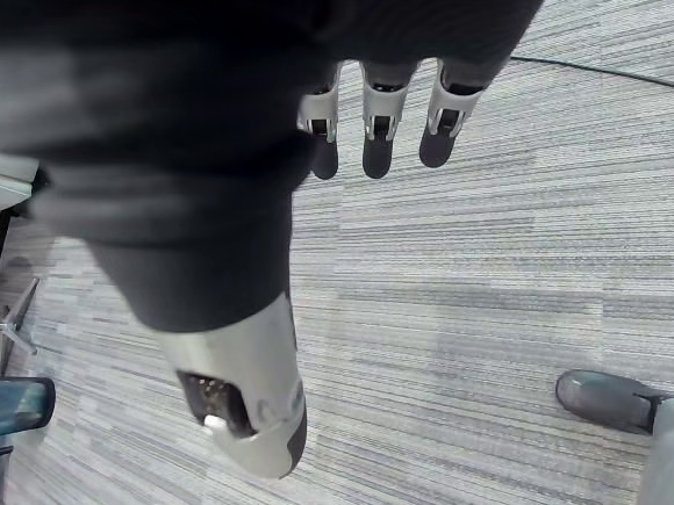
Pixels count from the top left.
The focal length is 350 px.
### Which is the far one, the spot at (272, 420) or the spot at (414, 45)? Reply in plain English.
Of the pair the spot at (272, 420) and the spot at (414, 45), the one farther out is the spot at (272, 420).

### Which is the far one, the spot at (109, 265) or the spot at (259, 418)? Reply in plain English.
Of the pair the spot at (109, 265) and the spot at (259, 418), the one farther out is the spot at (259, 418).

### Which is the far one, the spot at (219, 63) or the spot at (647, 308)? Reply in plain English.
Of the pair the spot at (219, 63) and the spot at (647, 308), the one farther out is the spot at (647, 308).

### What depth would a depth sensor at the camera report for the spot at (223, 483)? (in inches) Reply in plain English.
The depth of the spot at (223, 483) is 28.6 inches.

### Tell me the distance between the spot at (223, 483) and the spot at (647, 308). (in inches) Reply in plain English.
The distance from the spot at (223, 483) to the spot at (647, 308) is 32.2 inches.

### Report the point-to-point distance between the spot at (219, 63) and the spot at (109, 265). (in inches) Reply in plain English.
The distance of the spot at (219, 63) from the spot at (109, 265) is about 1.6 inches.

